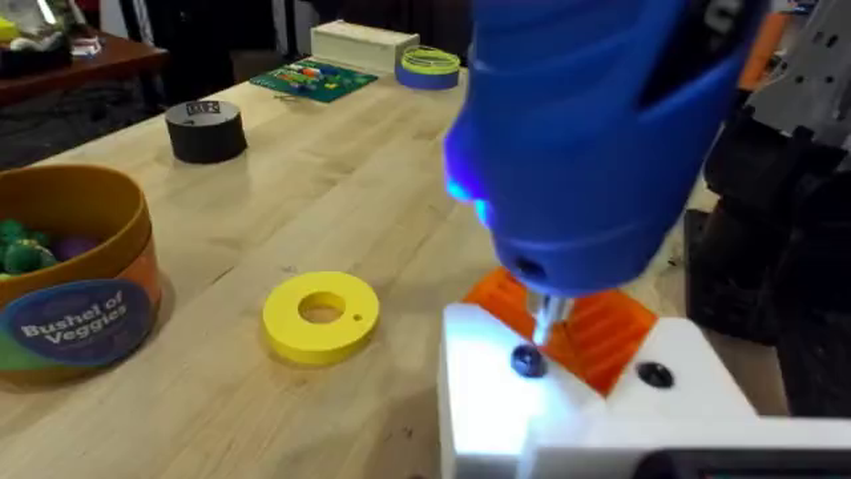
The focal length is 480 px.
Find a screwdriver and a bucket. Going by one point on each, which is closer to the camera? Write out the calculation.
Screwdriver: at (600, 133), depth ≈ 9.0 cm
Bucket: at (80, 288), depth ≈ 28.2 cm
Depths: 9.0 < 28.2
Closer: screwdriver
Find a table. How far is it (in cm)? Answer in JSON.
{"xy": [333, 186], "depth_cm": 55.7}
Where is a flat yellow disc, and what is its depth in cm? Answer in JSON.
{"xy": [322, 316], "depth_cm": 38.5}
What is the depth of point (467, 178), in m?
0.110
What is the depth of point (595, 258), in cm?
11.3
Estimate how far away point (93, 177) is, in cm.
36.1
